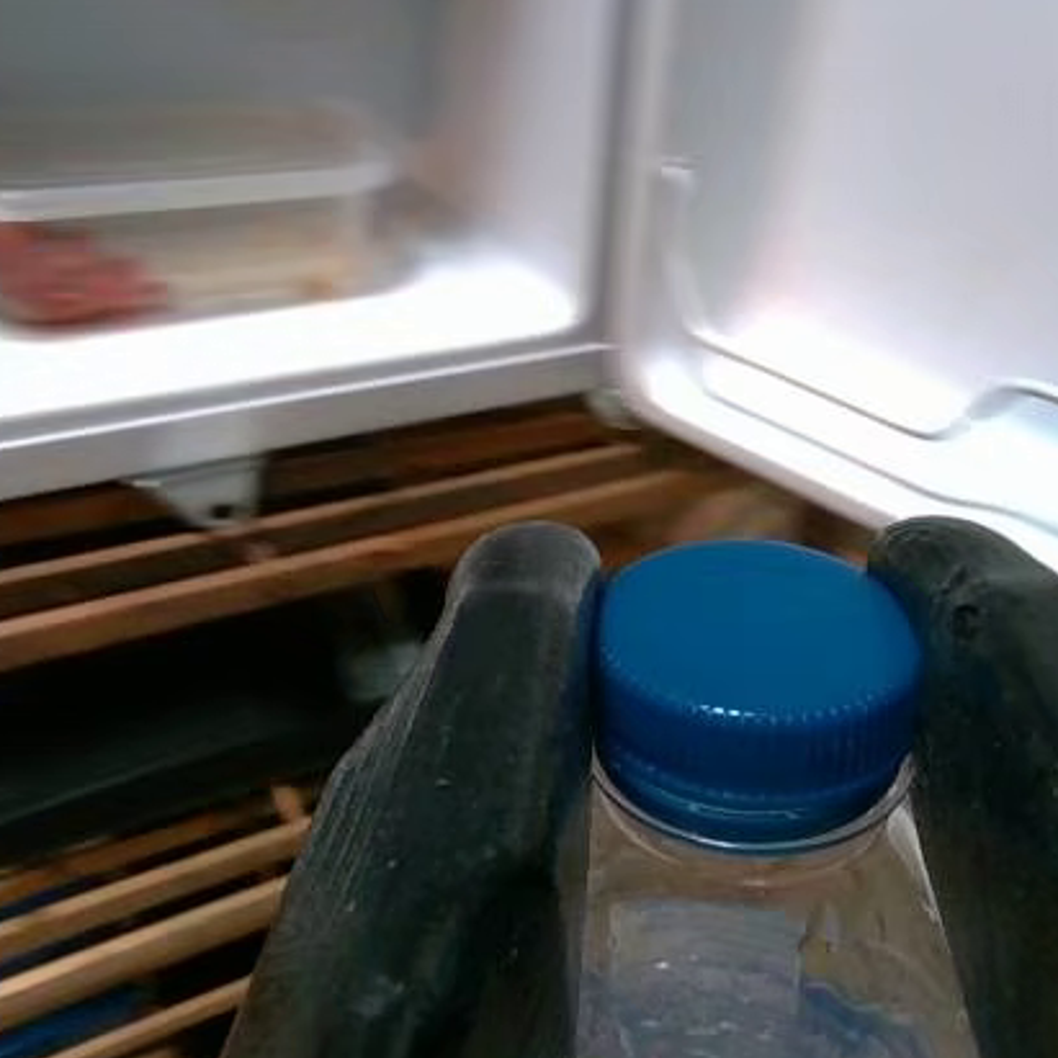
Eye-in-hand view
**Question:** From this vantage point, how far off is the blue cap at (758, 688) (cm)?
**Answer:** 7.9 centimetres

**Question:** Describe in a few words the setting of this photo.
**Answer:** By an open fridge on wooden slats

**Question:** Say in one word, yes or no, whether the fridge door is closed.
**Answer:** No

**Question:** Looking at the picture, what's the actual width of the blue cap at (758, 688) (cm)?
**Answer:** 2.5 centimetres

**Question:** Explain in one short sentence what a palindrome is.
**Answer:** A palindrome is a word or phrase that reads the same forwards and backwards.

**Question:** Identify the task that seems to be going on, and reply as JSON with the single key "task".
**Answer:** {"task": "moving a bottle at an open fridge"}

